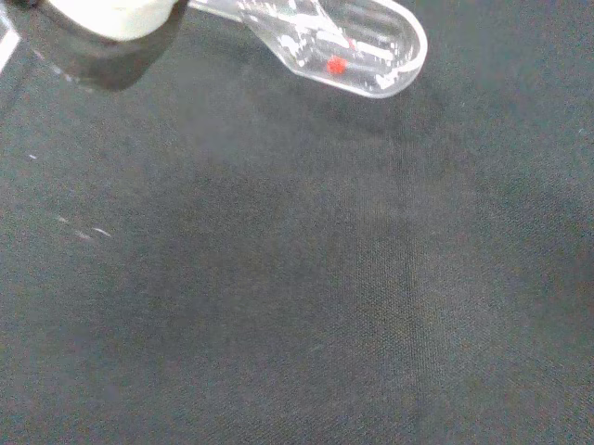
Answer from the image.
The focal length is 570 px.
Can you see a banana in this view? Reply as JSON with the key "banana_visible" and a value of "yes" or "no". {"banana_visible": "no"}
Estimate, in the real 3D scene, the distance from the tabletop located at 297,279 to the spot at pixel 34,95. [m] around 0.135 m
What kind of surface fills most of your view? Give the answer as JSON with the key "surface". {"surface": "dark, fabric-like surface"}
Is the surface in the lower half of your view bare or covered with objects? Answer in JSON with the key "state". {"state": "bare"}
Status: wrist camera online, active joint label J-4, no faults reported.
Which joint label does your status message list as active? The active joint label is J-4.
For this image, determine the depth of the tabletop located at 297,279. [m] around 0.186 m
